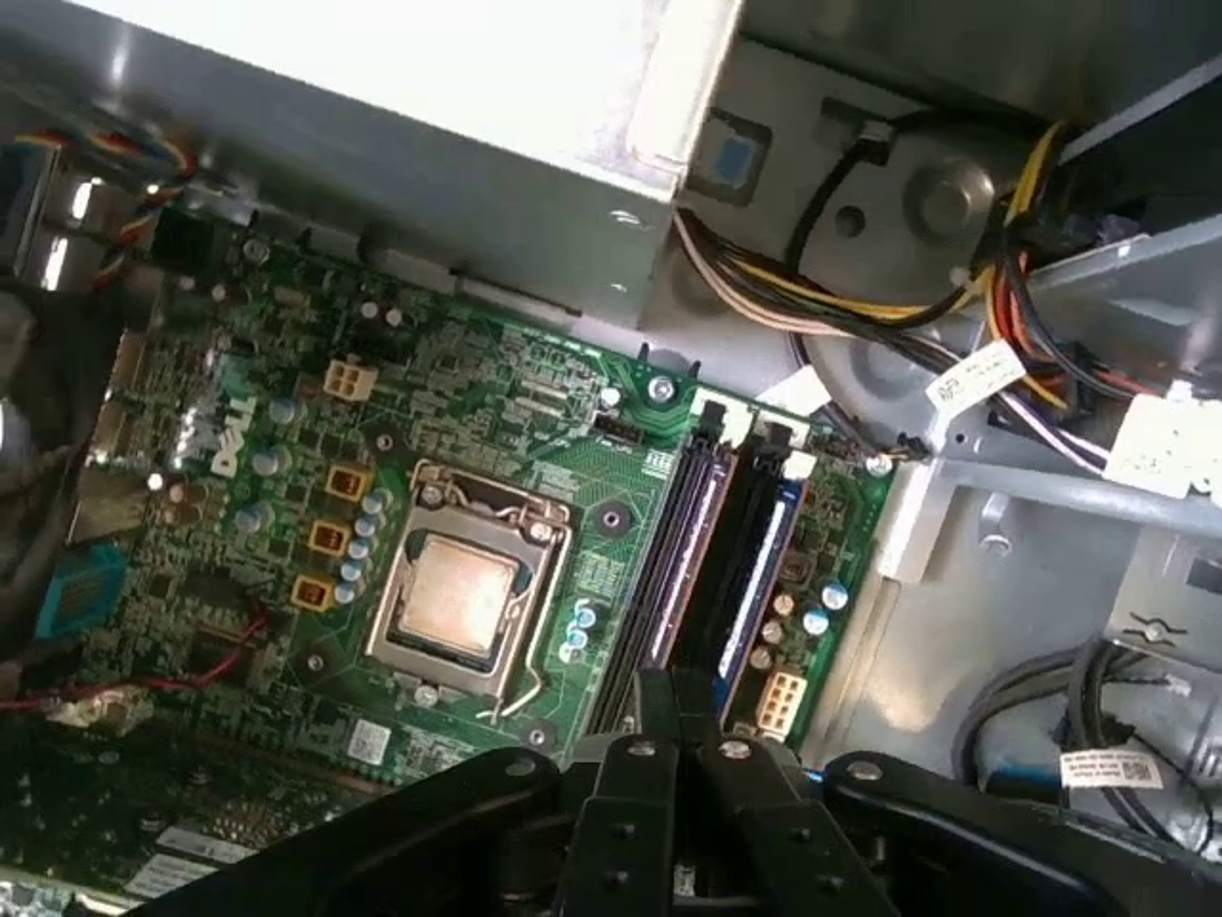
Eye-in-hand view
Right or left: which way would the green motherboard at x=325, y=421 need to move to be horizontally centred in the frame? Answer in JSON.
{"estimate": "right"}

if the fingers only open to 2.7 cm, is the CPU socket narrow enough for them? Answer in JSON.
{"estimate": false}

What 3D move in camera directions (left/right, up/down, forward/back) takes the CPU socket at x=482, y=553 to the position of the green motherboard at x=325, y=421? [cm] Positive means right and up and forward. Answer in JSON.
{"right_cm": -5.0, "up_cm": 4.1, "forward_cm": 0.2}

